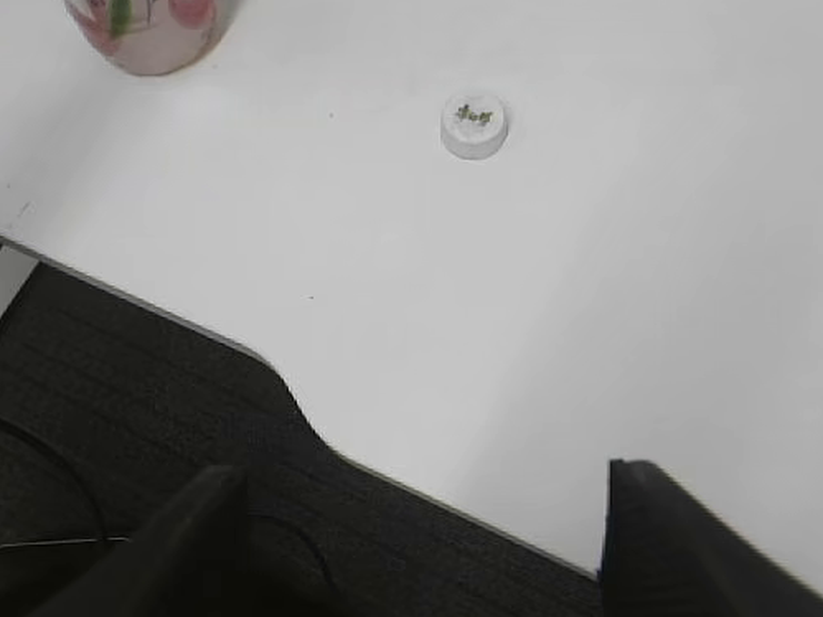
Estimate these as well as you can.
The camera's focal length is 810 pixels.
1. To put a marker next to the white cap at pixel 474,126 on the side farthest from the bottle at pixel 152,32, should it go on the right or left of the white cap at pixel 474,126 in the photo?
right
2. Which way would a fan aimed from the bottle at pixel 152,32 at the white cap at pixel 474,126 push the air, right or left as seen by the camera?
right
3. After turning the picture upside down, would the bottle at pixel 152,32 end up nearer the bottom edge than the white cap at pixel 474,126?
yes
